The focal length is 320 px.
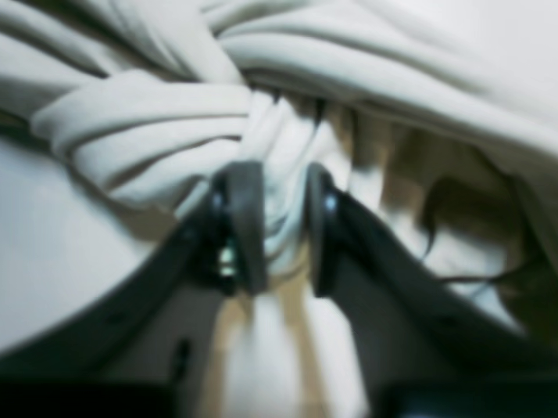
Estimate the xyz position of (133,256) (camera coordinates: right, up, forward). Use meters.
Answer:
(-0.070, -0.023, 0.154)

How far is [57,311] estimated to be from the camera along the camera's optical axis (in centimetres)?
15.6

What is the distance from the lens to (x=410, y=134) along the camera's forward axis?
0.126 meters

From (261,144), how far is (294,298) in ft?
0.260

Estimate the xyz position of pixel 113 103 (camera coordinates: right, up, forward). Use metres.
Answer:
(-0.059, 0.038, 0.115)

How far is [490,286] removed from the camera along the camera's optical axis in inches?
5.33

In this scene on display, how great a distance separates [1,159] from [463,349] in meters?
0.198

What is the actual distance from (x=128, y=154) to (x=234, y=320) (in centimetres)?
9.0

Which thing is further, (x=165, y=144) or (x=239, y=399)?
(x=239, y=399)

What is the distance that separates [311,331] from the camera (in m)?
0.155

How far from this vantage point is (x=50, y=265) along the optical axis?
0.156 meters

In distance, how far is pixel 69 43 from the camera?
11.6 centimetres

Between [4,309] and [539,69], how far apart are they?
0.930ft

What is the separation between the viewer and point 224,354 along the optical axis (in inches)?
6.17

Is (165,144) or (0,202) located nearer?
(165,144)

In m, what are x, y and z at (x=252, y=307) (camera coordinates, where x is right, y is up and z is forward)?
(-0.013, -0.048, 0.155)

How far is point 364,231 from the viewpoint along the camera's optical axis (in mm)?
81

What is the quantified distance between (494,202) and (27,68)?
18.9 centimetres

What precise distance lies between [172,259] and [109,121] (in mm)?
69

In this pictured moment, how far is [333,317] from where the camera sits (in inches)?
6.08
